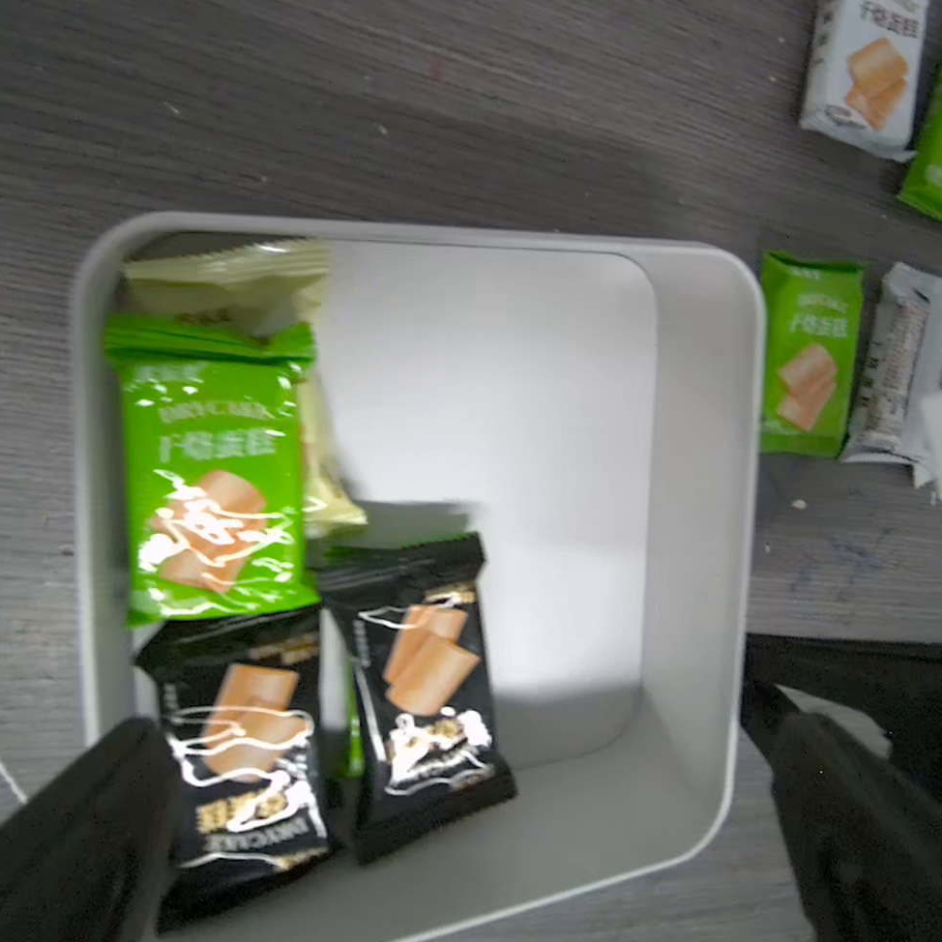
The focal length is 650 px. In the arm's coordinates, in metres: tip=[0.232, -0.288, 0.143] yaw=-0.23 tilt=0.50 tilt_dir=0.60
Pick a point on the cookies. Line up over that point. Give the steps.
Cookies: pixel (216, 485)
Going straight down, the gripper lands at: (332, 537)
Offset right in the picture ≈ -0.032 m
Offset up in the picture ≈ 0.021 m
Picture right, in the arm's axes = (cos(yaw), sin(yaw)) = (cos(-0.23), sin(-0.23)) = (0.974, -0.228)
Picture up, in the arm's axes = (-sin(yaw), cos(yaw)) = (0.228, 0.974)
Move = offset right × picture right + offset up × picture up = -0.032 × (0.974, -0.228) + 0.021 × (0.228, 0.974) = (-0.026, 0.028) m
Target = tip + move = (0.232, -0.288) + (-0.026, 0.028) = (0.206, -0.260) m
Distance to move = √((-0.026)² + 0.028²) = 0.038 m
Lined up to begin with (within 0.02 m)? 0.038 ≥ 0.02, so no
